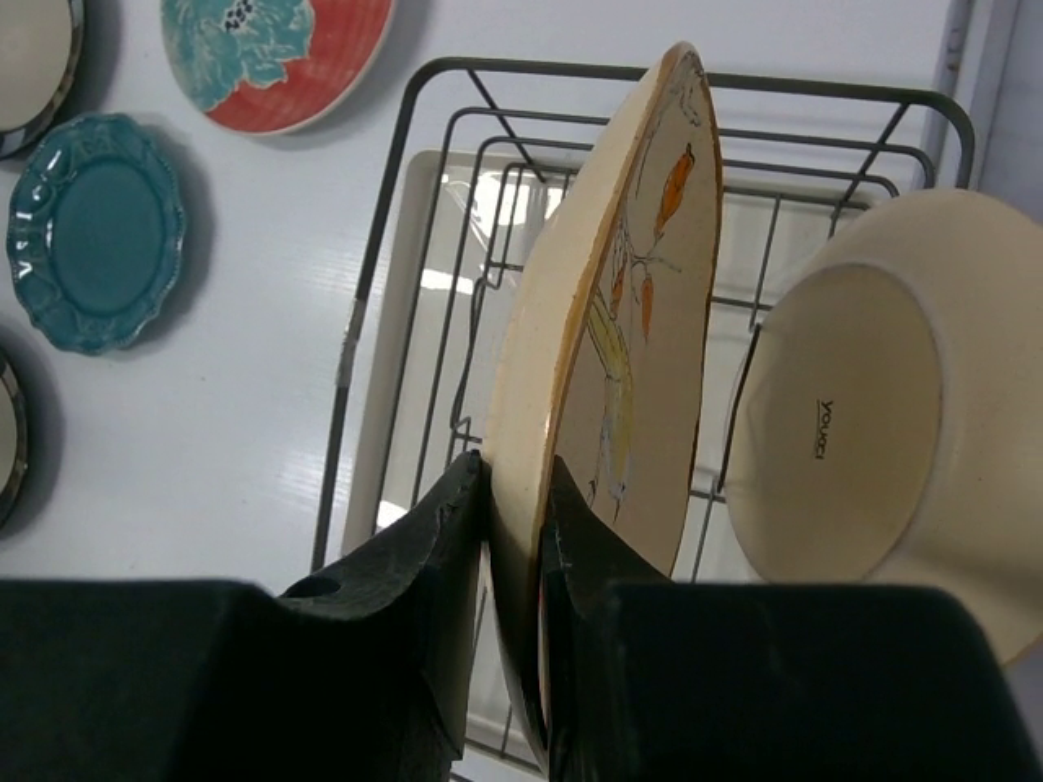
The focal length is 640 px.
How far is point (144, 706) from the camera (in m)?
0.031
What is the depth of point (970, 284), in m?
0.204
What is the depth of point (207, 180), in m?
0.526
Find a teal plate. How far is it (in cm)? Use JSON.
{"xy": [95, 228], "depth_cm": 55.7}
